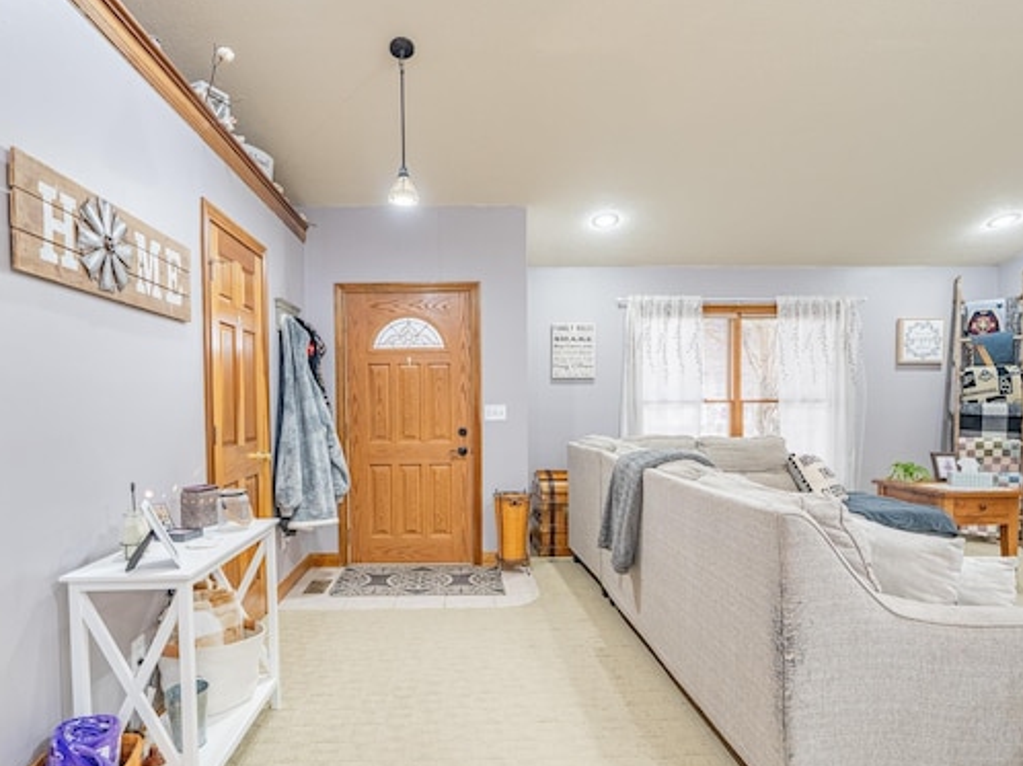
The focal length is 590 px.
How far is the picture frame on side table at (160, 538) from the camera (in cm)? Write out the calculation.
Endpoints: (142, 500), (180, 568)
Actual span ≈ 20.8 cm
Span in the image = √((180 − 142)² + (568 − 500)²) = 78 px
Depth = focal length × actual span ÷ span in the image = 590 × 20.8 ÷ 78 = 157.3 cm
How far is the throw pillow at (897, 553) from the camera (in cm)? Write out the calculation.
Endpoints: (846, 526), (964, 554)
Actual span ≈ 33.4 cm
Span in the image = √((964 − 846)² + (554 − 526)²) = 121 px
Depth = focal length × actual span ÷ span in the image = 590 × 33.4 ÷ 121 = 162.9 cm
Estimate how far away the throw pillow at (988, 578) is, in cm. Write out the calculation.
Endpoints: (959, 582), (1018, 582)
Actual span ≈ 16.1 cm
Span in the image = 1018 − 959 = 59 px
Depth = focal length × actual span ÷ span in the image = 590 × 16.1 ÷ 59 = 161.0 cm
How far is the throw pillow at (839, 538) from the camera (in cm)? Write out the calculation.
Endpoints: (800, 494), (880, 589)
Actual span ≈ 32.9 cm
Span in the image = √((880 − 800)² + (589 − 494)²) = 124 px
Depth = focal length × actual span ÷ span in the image = 590 × 32.9 ÷ 124 = 156.5 cm
